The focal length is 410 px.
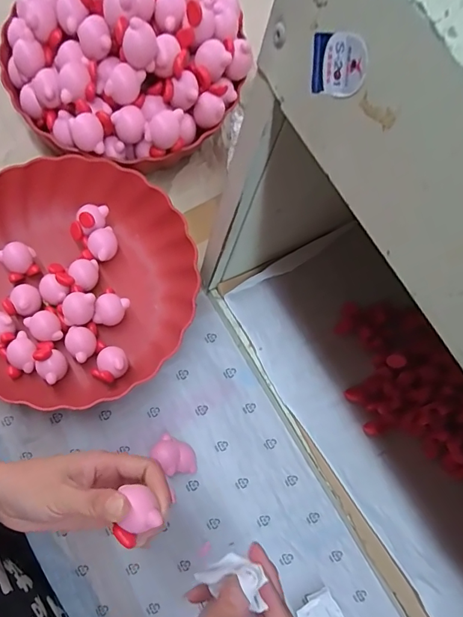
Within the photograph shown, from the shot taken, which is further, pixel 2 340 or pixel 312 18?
pixel 2 340

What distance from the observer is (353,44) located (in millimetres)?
203

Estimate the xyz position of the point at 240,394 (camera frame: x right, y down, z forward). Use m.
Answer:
(0.004, 0.088, 0.398)

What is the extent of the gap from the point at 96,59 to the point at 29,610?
1.599ft

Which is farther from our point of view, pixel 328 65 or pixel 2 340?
pixel 2 340

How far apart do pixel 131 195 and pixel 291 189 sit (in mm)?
171

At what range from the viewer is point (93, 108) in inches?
16.95

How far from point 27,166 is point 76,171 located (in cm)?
4.6

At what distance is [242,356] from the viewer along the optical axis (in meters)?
0.412

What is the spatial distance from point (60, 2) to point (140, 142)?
131 mm

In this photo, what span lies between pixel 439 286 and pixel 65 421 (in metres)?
0.295

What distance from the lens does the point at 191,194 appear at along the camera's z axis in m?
0.490

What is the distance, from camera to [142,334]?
1.303 ft

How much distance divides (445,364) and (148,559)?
0.306 meters

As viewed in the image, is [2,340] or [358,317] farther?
[358,317]

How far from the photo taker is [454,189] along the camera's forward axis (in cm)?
18.8

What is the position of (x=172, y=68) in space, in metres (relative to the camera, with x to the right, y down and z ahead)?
(-0.067, -0.203, 0.447)

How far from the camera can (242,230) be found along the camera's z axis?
35.7 cm

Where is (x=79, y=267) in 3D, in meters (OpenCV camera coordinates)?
(-0.150, -0.034, 0.393)

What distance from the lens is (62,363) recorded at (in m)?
0.352

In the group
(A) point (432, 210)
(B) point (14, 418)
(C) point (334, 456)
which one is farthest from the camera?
(C) point (334, 456)

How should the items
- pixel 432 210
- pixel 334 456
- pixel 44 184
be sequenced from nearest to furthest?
pixel 432 210
pixel 334 456
pixel 44 184

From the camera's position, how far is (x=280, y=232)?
398mm
